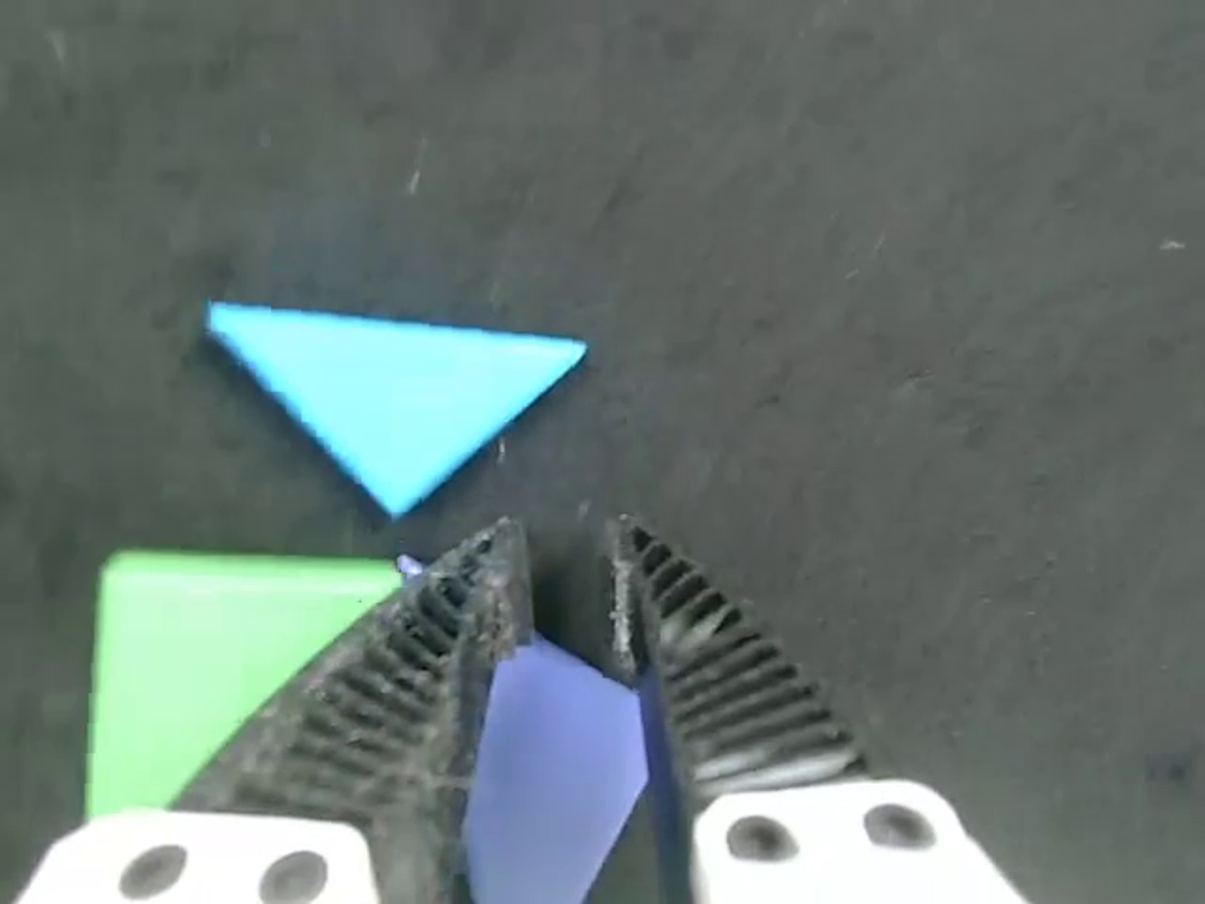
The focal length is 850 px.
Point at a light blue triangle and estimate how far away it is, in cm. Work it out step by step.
Pixel: (400, 396)
Opposite edges: (378, 502), (397, 322)
Size in the image = √((397 − 378)² + (502 − 322)²) = 181 px
Physical size ≈ 2.6 cm
Distance = focal length × physical size ÷ size in the image = 850 × 2.6 ÷ 181 = 12.2 cm
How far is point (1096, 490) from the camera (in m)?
0.166
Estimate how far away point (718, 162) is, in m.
0.133
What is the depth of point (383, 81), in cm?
11.6
